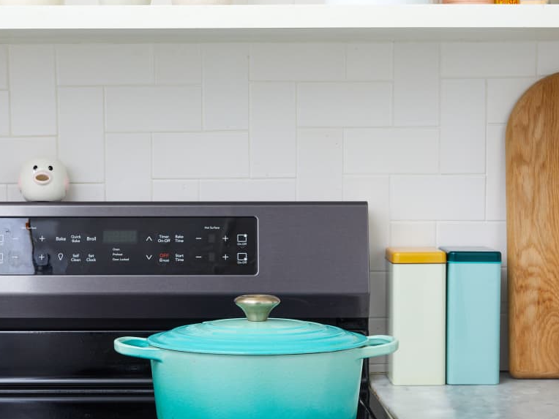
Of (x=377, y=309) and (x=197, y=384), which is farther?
(x=377, y=309)

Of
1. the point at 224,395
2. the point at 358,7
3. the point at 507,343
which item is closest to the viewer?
the point at 224,395

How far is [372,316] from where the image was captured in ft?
6.00

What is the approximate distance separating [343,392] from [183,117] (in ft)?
2.24

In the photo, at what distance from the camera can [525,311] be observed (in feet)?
5.96

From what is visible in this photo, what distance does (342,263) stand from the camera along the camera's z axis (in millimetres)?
1700

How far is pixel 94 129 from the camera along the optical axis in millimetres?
1796

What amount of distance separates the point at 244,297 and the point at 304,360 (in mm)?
127

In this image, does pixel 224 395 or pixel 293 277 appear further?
pixel 293 277

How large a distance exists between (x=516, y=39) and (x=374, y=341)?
2.25 feet

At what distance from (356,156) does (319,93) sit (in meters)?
0.13

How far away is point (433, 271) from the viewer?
5.63ft

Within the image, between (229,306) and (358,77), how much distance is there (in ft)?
1.59

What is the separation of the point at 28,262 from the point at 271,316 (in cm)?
42

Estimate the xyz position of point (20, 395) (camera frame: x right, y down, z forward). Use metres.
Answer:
(-0.42, 0.30, 1.61)

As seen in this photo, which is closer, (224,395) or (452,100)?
(224,395)

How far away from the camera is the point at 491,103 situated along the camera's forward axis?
186 cm

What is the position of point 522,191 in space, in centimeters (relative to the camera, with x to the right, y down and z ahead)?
(43, -3, 183)

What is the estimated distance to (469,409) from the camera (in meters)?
1.54

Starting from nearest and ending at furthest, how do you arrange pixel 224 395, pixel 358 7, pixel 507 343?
1. pixel 224 395
2. pixel 358 7
3. pixel 507 343

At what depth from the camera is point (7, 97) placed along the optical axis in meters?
1.78

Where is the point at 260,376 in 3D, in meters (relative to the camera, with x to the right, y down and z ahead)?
(-0.02, 0.21, 1.28)

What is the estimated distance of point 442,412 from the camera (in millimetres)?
1517
